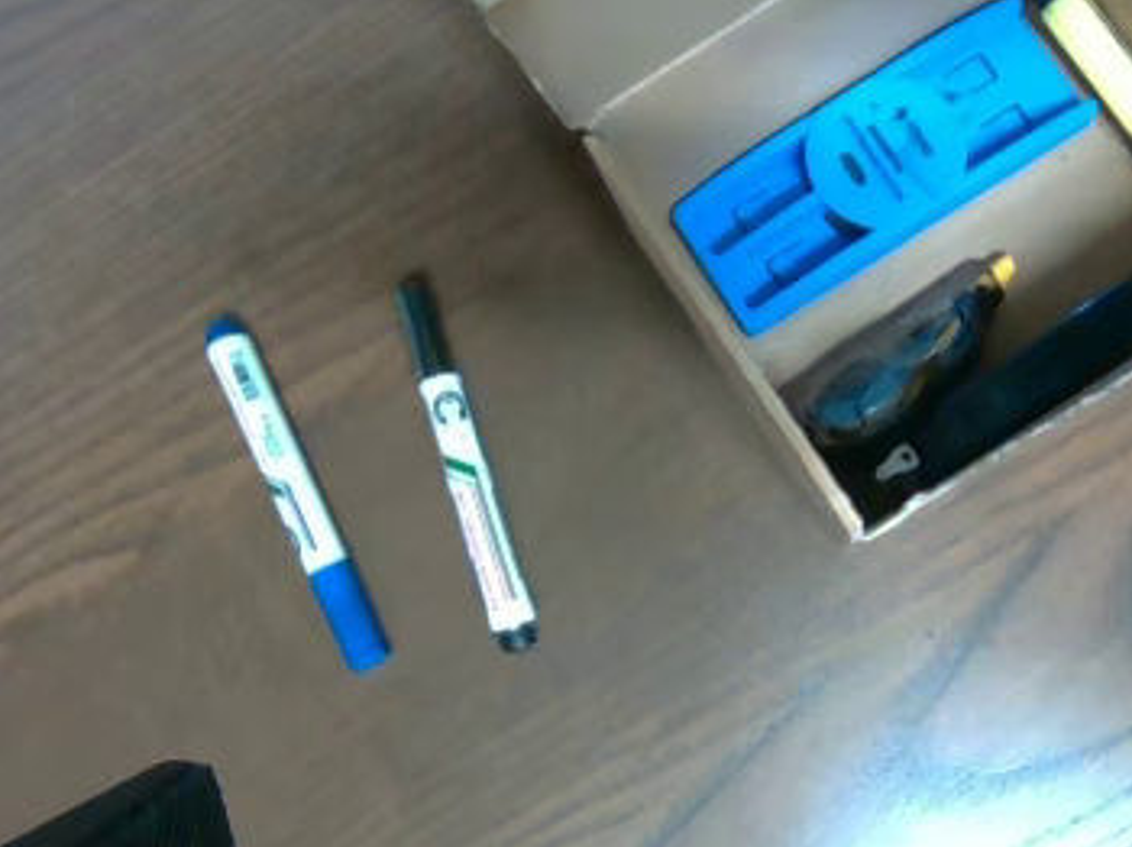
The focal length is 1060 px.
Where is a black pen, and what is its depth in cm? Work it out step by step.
Location: (470, 480)
Edge pixels: (405, 280), (522, 647)
Size in the image = √((522 - 405)² + (647 - 280)²) = 385 px
True size ≈ 13.8 cm
Distance from the camera = focal length · true size / size in the image = 1060 · 13.8 / 385 = 38.0 cm
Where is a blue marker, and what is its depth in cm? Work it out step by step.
Location: (231, 350)
Edge pixels: (219, 322), (374, 668)
Size in the image = √((374 - 219)² + (668 - 322)²) = 379 px
True size ≈ 13.8 cm
Distance from the camera = focal length · true size / size in the image = 1060 · 13.8 / 379 = 38.6 cm
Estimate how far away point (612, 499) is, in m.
0.38
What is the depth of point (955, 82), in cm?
36.9
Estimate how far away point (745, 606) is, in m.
0.37
